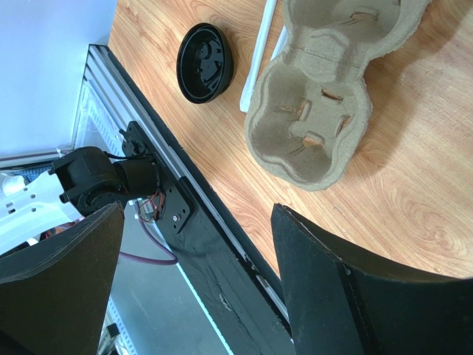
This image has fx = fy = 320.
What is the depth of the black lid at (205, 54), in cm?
36.1
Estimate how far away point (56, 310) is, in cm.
8.2
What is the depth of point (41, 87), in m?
0.656
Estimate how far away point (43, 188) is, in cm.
41.0
